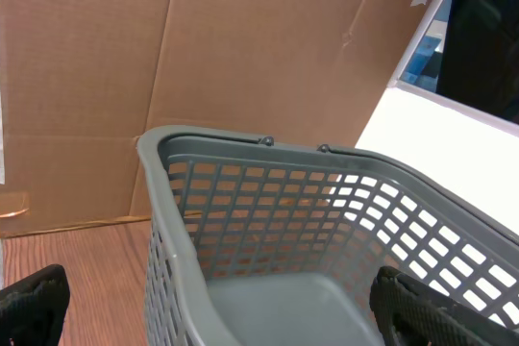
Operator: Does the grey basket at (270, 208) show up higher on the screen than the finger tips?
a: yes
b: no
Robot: a: yes
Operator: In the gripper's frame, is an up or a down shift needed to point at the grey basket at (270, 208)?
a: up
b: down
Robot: b: down
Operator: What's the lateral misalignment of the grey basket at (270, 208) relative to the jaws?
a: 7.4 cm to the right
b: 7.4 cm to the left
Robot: a: 7.4 cm to the right
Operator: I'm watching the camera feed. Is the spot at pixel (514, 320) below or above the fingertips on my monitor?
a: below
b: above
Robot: a: below
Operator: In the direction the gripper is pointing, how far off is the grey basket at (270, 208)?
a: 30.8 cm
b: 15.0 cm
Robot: a: 30.8 cm
